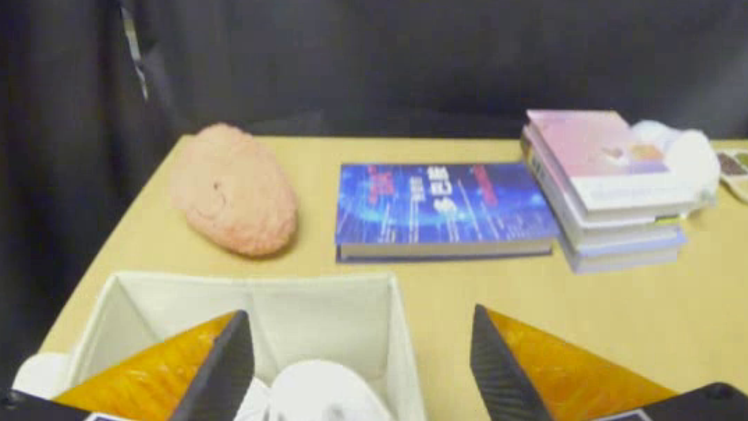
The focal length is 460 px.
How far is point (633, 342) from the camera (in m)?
0.375
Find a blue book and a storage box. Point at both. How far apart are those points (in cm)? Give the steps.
Blue book: at (467, 209), depth ≈ 52.2 cm
Storage box: at (318, 317), depth ≈ 28.5 cm
Gap across the image ≈ 15.4 cm
Depth gap = 52.2 - 28.5 = 23.7 cm
Total distance = √(gap across the image² + depth gap²) = √(15.4² + 23.7²) = 28.3 cm
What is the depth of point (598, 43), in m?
0.734
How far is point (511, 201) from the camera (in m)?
0.532
